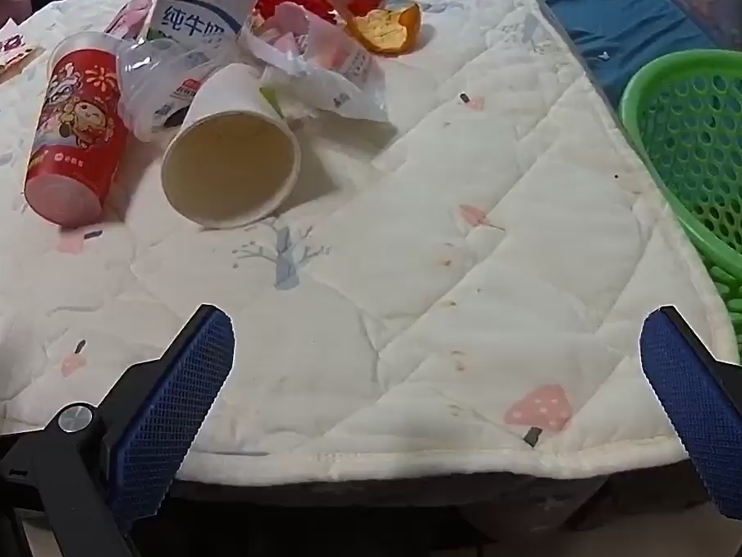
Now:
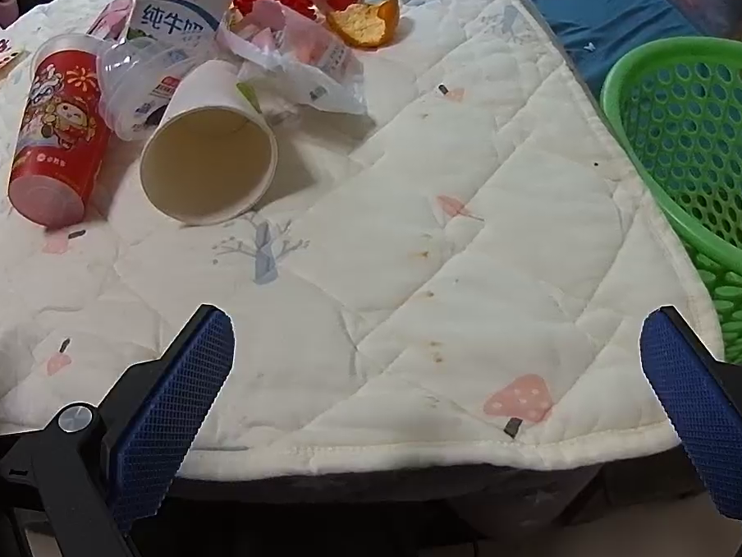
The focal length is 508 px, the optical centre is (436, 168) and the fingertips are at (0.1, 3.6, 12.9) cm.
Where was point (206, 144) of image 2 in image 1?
[228, 148]
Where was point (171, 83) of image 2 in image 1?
[193, 85]
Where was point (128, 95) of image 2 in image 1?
[148, 96]
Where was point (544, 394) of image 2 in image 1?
[564, 404]
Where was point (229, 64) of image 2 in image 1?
[251, 68]
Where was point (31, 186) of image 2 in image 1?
[47, 185]
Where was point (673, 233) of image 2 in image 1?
[690, 246]
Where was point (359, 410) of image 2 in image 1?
[381, 417]
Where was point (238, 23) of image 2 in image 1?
[260, 26]
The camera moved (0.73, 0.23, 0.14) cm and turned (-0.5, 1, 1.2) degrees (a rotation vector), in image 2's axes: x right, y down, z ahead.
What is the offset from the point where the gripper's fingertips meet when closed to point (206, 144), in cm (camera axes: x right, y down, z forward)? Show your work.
Match in image 1: (228, 148)
Lens distortion: too large to triangulate
Depth by eye ≈ 25.0 cm
Right of the camera ≈ -12.2 cm
Down from the camera ≈ -1.2 cm
From the fingertips = (right, down, depth) − fingertips = (-12.2, -1.2, 25.0) − (0.1, 3.6, 12.9) = (-12.3, -4.8, 12.1) cm
Between the fingers? no
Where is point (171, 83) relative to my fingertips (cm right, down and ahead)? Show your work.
Match in image 1: (193, 85)
Lens distortion: too large to triangulate
Depth by eye ≈ 27.6 cm
Right of the camera ≈ -16.1 cm
Down from the camera ≈ -5.2 cm
From the fingertips = (right, down, depth) − fingertips = (-16.1, -5.2, 27.6) − (0.1, 3.6, 12.9) = (-16.2, -8.8, 14.7) cm
Between the fingers? no
